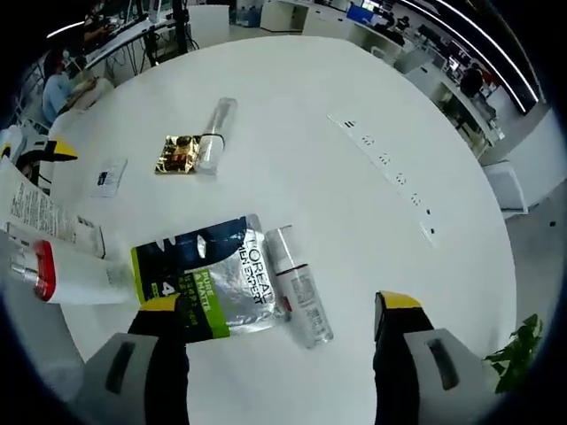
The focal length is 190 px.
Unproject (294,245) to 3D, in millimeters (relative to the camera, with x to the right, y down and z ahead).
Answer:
(13, 30, 171)

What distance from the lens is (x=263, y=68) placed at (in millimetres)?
321

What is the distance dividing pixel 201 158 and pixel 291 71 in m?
0.307

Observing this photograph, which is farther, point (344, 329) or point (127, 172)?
point (127, 172)

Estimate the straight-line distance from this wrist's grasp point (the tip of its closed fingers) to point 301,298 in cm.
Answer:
3.1

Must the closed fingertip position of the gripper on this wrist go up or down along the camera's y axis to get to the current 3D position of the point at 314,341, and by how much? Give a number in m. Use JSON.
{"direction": "down", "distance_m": 0.061}

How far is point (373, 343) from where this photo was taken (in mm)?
164

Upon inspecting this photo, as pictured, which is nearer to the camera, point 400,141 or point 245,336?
point 245,336

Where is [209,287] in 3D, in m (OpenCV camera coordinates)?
(-0.070, 0.073, 0.165)

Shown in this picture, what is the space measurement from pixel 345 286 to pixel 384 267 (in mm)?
61

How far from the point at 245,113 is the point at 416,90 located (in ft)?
2.229

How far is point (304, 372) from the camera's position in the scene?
14.7 centimetres

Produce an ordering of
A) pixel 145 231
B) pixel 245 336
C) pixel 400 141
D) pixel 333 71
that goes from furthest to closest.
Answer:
pixel 333 71, pixel 400 141, pixel 145 231, pixel 245 336

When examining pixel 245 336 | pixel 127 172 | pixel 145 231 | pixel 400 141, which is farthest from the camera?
pixel 400 141

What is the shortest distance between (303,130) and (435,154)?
328mm

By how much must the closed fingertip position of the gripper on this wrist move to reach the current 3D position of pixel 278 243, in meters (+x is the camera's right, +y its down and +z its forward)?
(-0.013, -0.028, 0.043)

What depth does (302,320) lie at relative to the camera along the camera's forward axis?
0.146 meters

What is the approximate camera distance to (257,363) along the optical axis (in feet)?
0.480

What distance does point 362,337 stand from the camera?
167 millimetres

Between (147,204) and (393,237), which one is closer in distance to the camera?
(147,204)

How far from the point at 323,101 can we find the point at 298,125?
9.7cm

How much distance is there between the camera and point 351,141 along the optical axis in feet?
0.872

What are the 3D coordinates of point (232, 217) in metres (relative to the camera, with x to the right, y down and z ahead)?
(-0.052, 0.005, 0.199)

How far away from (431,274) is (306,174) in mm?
242

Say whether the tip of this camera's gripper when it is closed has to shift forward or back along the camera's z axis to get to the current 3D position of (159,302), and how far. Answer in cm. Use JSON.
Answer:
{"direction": "back", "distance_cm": 4.7}

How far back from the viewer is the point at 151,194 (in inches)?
7.64

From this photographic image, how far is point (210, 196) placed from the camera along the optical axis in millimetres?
204
